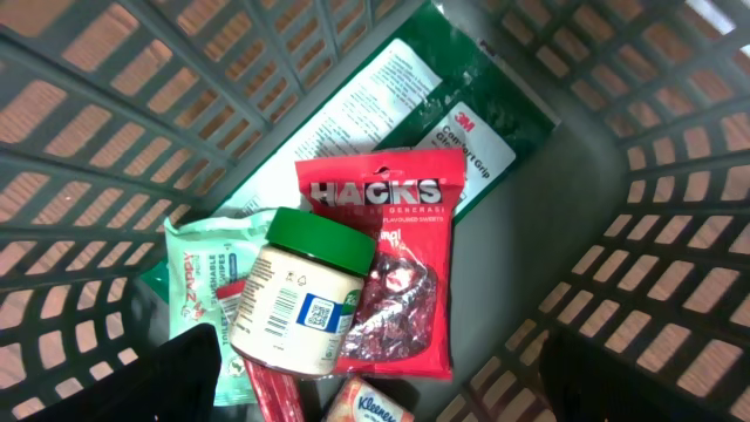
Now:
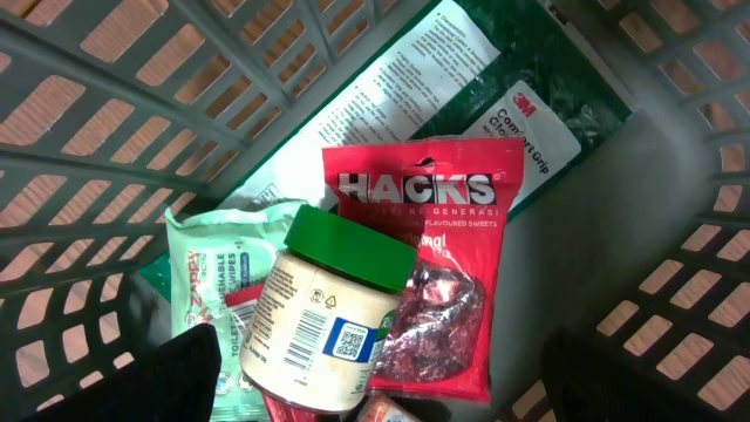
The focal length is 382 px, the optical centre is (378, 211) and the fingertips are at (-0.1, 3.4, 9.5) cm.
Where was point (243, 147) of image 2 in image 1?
[230, 165]
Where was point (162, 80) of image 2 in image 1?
[166, 108]
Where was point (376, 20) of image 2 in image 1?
[338, 59]
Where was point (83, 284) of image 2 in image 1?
[94, 284]
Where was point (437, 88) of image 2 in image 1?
[391, 111]
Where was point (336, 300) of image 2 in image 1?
[307, 279]
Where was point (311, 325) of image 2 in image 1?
[286, 300]
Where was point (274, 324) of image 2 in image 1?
[256, 302]
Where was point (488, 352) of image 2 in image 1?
[447, 334]
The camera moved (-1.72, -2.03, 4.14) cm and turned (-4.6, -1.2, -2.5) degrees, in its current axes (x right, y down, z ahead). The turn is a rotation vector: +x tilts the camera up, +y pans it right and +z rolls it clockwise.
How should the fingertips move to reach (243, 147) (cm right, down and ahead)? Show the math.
In image 1: (230, 165)
Lens distortion: small
Corrected for the turn = (230, 165) rotated by (4.6, 1.2, 2.5) degrees = (240, 128)
Parallax in y = 128 - 147 = -19 px
Pixels from centre = 128 - 211 = -83 px
Depth = (focal length × move down - pixels from centre × move ahead) / parallax = (382 × (-2.03) - (-83) × 4.14) / (-19) = (-775.46 - (-343.62)) / (-19) = -431.84 / (-19) = 22.7 cm
Right of the camera = (x - centre x) × depth / focal length = (243 - 378) × 22.7 / 382 = -8.0 cm
Down from the camera = (y - centre y) × depth / focal length = (147 - 211) × 22.7 / 382 = -3.8 cm
Offset = (right, down, depth) - fingertips = (-8.0, -3.8, 22.7) - (-0.1, 3.4, 9.5) = (-7.9, -7.2, 13.2) cm
Between the fingers? no
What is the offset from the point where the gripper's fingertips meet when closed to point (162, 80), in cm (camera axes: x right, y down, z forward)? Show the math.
In image 1: (166, 108)
Lens distortion: small, but the parallax is too slight for a reliable depth
Depth by eye ≈ 13.7 cm
Right of the camera ≈ -7.9 cm
Down from the camera ≈ -4.8 cm
Offset = (right, down, depth) - fingertips = (-7.9, -4.8, 13.7) - (-0.1, 3.4, 9.5) = (-7.8, -8.2, 4.2) cm
Between the fingers? no
